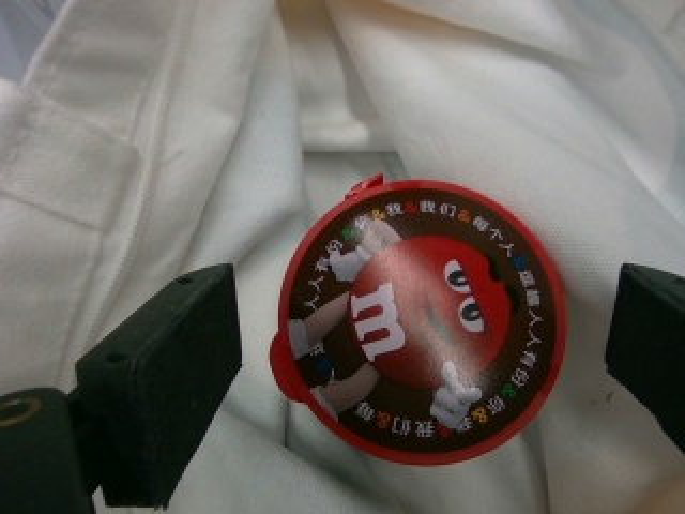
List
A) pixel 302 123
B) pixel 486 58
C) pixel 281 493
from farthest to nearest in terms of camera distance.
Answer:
1. pixel 302 123
2. pixel 486 58
3. pixel 281 493

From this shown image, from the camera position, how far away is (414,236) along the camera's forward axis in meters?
0.105

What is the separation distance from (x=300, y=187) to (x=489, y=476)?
117mm

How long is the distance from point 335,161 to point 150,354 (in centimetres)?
13.1

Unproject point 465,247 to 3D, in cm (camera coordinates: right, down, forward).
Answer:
(2.8, -0.2, 10.4)

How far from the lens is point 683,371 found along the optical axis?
69 millimetres

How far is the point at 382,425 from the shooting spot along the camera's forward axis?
9.4 centimetres

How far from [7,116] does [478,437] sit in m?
0.124

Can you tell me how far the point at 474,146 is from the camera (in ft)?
0.419

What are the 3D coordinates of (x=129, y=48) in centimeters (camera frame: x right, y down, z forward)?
(-5.5, -5.4, 12.5)

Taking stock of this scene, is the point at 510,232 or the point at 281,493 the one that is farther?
the point at 281,493

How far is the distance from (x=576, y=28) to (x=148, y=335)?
0.162m

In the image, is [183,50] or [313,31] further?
[313,31]

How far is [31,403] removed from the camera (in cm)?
6.6

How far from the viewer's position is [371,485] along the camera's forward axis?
14.3 cm

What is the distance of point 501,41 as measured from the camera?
156 millimetres

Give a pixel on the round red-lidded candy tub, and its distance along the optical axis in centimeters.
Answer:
(420,322), 9.8 centimeters

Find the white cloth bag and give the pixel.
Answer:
(628, 161)

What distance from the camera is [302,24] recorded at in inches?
7.01
